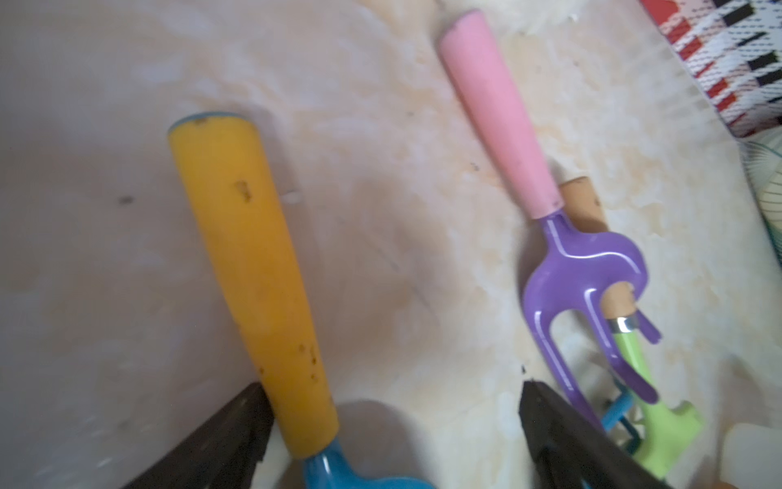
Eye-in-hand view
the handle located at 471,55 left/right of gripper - right
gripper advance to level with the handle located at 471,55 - 0.095 metres
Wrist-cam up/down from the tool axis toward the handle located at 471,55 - up
